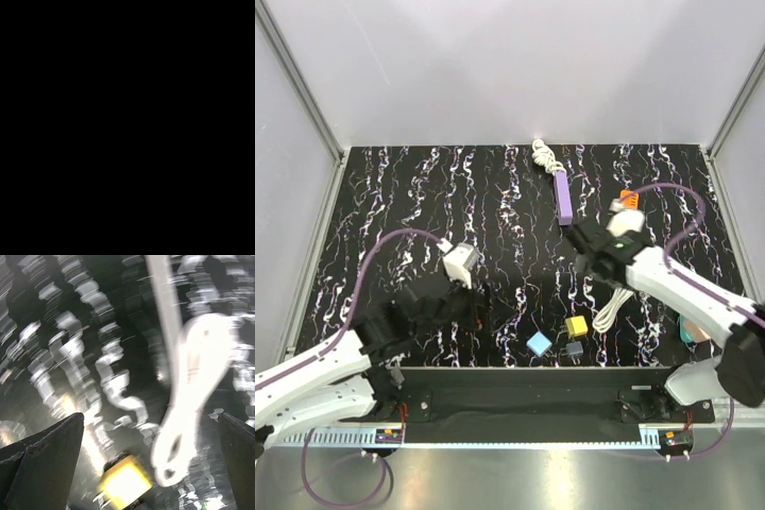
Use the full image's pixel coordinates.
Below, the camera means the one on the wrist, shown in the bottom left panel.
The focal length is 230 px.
From the viewpoint of this photo, the yellow plug at pixel (123, 482) is two hundred fifty-three millimetres away.
To center on the yellow plug at pixel (123, 482), the arm must translate left.
